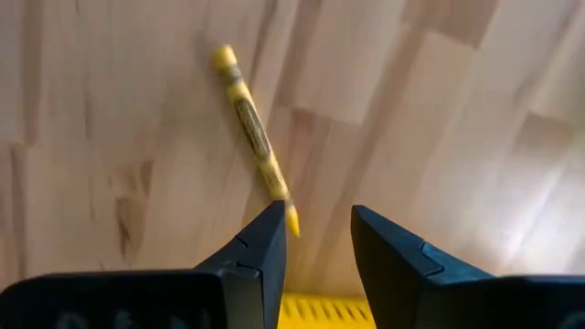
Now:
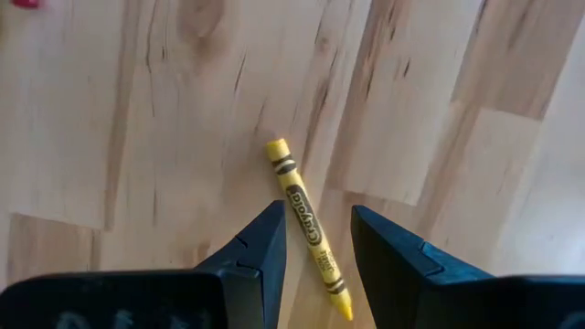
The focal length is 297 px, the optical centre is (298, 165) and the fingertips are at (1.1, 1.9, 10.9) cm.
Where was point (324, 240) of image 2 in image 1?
[273, 157]
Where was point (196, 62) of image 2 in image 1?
out of view
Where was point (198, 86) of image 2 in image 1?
out of view
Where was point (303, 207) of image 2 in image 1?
[251, 121]
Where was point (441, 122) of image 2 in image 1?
[389, 41]
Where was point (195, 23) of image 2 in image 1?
out of view
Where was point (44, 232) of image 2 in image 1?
out of view
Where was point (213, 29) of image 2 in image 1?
out of view
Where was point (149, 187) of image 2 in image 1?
[78, 96]
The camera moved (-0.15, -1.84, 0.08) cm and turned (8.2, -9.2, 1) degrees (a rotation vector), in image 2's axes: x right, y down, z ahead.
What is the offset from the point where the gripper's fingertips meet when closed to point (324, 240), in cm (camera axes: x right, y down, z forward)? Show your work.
Same point in image 1: (273, 157)
Lens distortion: small
Corrected for the turn = (273, 157) rotated by (-8.2, 9.2, -1) degrees = (321, 200)
Parallax in y = 200 - 240 = -40 px
Pixels from centre = 200 - 165 = 35 px
Depth = (focal length · move down - pixels from centre · move ahead) / parallax = (297 · (-1.84) - 35 · 0.08) / (-40) = (-546.48 - 2.8) / (-40) = -549.28 / (-40) = 13.7 cm
Right of the camera = (x - centre x) · depth / focal length = (324 - 298) · 13.7 / 297 = 1.2 cm
Down from the camera = (y - centre y) · depth / focal length = (240 - 165) · 13.7 / 297 = 3.5 cm
From the fingertips = (right, down, depth) - fingertips = (1.2, 3.5, 13.7) - (1.1, 1.9, 10.9) = (0.1, 1.6, 2.8) cm
If I closed now, would that point be between the fingertips? no
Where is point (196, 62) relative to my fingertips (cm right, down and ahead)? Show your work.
Same point in image 1: out of view, so can't triangulate
Depth ≈ 12.1 cm
Right of the camera = (x - centre x) · depth / focal length = (196 - 298) · 12.1 / 297 = -4.2 cm
Down from the camera = (y - centre y) · depth / focal length = (62 - 165) · 12.1 / 297 = -4.2 cm
From the fingertips = (right, down, depth) - fingertips = (-4.2, -4.2, 12.1) - (1.1, 1.9, 10.9) = (-5.3, -6.1, 1.2) cm
If I closed now, would that point be between the fingertips? no
